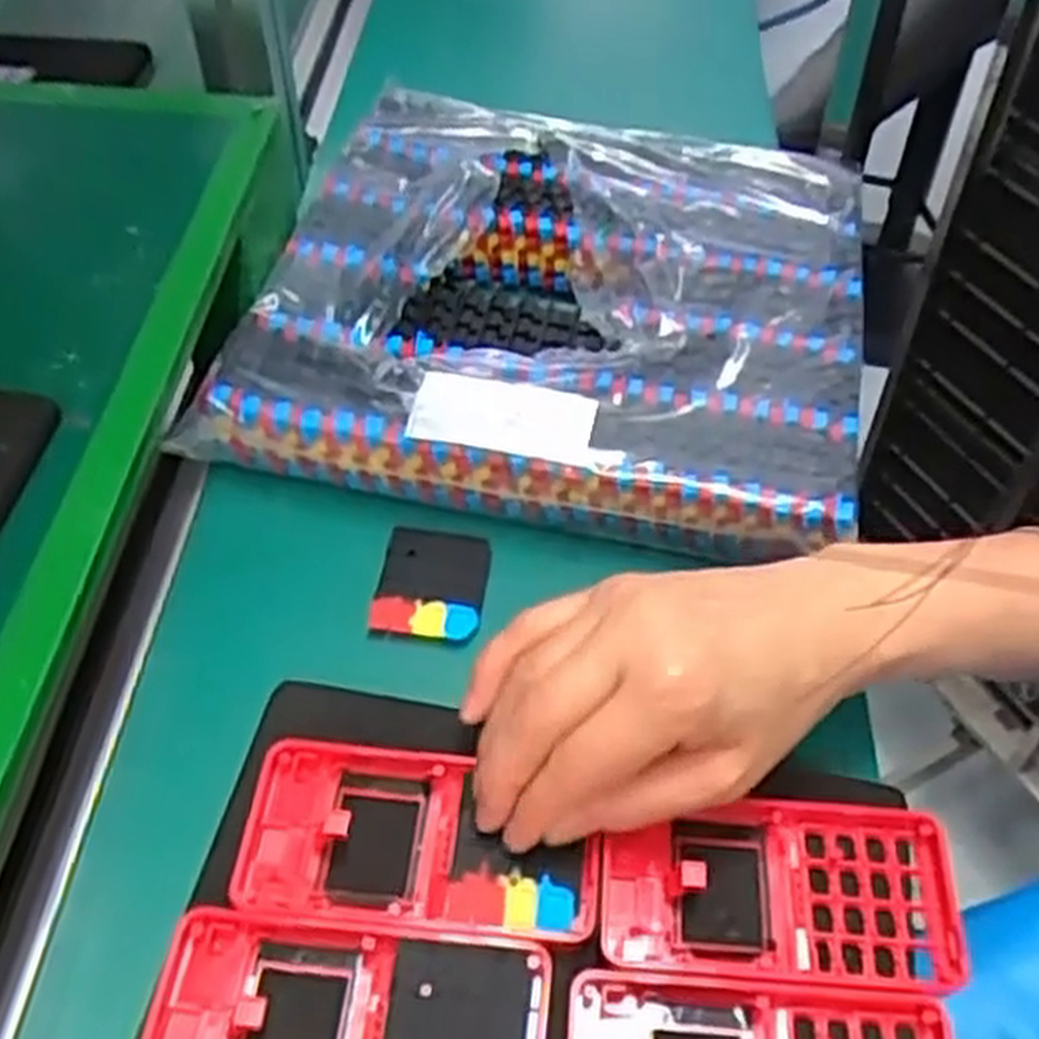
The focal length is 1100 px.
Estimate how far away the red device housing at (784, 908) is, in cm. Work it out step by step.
Opposite edges: (599, 875), (959, 903)
Real span ≈ 12.5 cm
Apparent span = √((959 − 599)² + (903 − 875)²) = 361 px
Depth = focal length × real span / apparent span = 1100 × 12.5 / 361 = 38.1 cm
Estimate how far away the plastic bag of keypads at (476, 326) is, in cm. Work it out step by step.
Opposite edges: (190, 406), (856, 521)
Real span ≈ 35.0 cm
Apparent span = √((856 − 190)² + (521 − 406)²) = 676 px
Depth = focal length × real span / apparent span = 1100 × 35.0 / 676 = 57.0 cm
